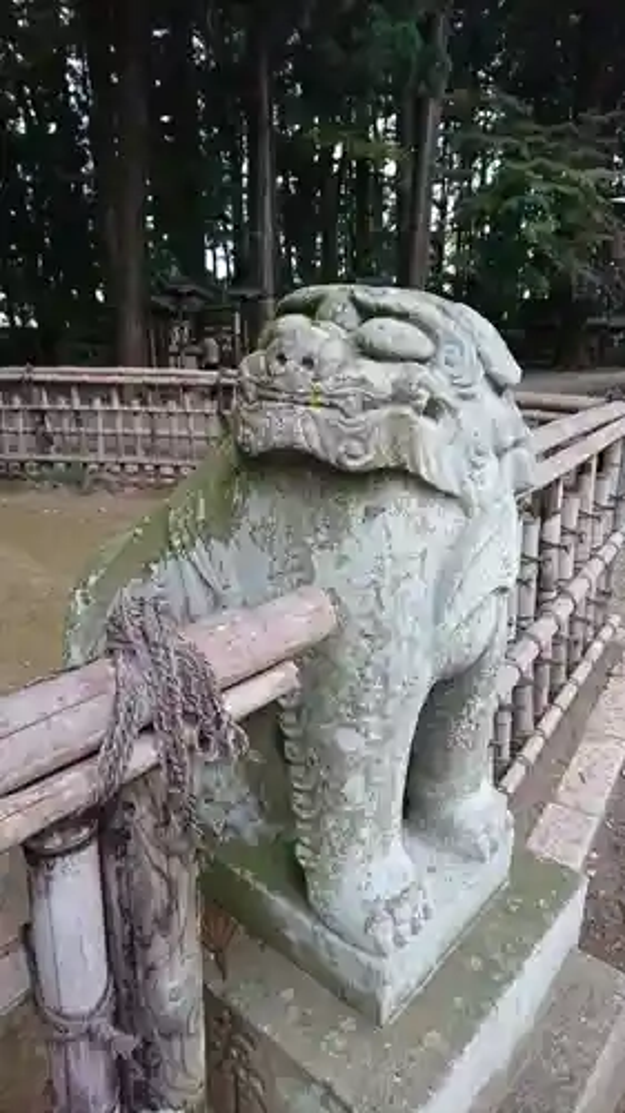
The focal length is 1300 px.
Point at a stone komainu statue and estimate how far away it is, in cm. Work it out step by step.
Pixel: (394, 559)
Edges: (348, 286), (388, 953)
Apparent size = sqrt((388 - 348)**2 + (953 - 286)**2) = 668 px
Actual size ~ 76.6 cm
Distance = focal length * actual size / apparent size = 1300 * 76.6 / 668 = 149.1 cm
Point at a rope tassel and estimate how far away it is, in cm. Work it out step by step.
Pixel: (165, 700)
Edges: (139, 595), (194, 835)
Apparent size = sqrt((194 - 139)**2 + (835 - 595)**2) = 246 px
Actual size ~ 23.4 cm
Distance = focal length * actual size / apparent size = 1300 * 23.4 / 246 = 123.7 cm
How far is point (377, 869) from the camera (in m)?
1.57
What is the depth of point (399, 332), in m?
1.40
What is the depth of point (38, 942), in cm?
126.7
